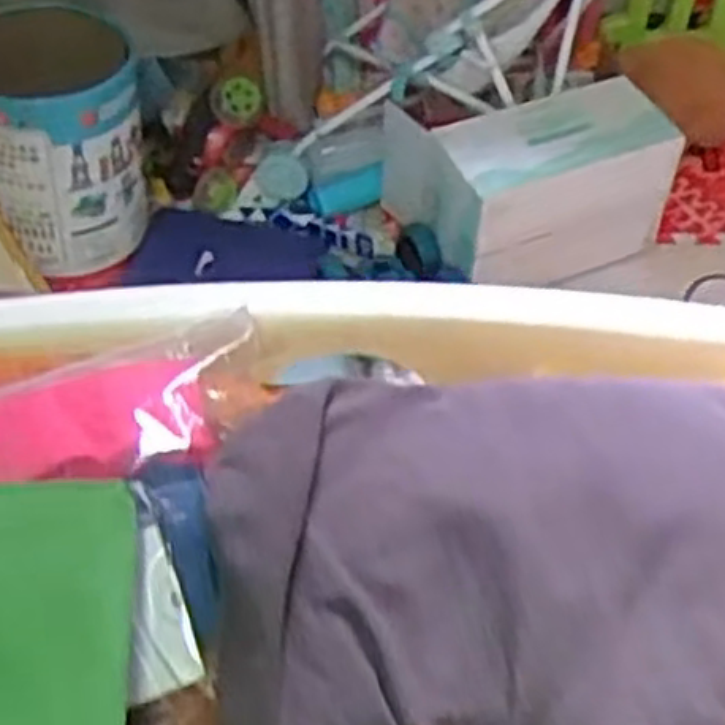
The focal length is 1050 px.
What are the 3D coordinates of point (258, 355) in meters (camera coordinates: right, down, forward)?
(-0.061, -0.004, 0.621)

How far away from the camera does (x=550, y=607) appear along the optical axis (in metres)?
0.469

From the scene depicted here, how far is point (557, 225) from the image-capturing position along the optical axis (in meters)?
1.300

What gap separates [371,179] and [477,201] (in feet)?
0.917

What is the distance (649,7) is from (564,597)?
140.7 centimetres

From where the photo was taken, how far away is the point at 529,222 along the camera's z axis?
1.271 metres

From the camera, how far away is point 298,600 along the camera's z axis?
0.465 meters

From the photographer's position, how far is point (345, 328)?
1.969 feet

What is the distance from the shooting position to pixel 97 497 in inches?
17.59

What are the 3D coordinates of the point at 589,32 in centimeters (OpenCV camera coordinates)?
(35.2, -51.3, 164.9)

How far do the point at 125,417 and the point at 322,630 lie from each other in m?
0.138

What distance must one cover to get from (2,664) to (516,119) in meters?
1.007

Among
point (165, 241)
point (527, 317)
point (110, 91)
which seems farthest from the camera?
point (165, 241)

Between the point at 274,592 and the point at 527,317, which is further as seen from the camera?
the point at 527,317

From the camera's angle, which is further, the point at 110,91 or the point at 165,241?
the point at 165,241

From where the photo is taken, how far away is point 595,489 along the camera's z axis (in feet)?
1.655

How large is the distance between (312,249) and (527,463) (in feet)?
2.966

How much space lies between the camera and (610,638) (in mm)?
465

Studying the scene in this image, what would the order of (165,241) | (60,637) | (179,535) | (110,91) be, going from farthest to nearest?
(165,241)
(110,91)
(179,535)
(60,637)

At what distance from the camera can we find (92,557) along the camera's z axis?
442 millimetres

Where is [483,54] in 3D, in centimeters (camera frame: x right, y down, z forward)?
(15.3, -38.9, 133.6)

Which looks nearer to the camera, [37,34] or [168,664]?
[168,664]

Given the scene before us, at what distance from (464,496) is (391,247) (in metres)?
0.957
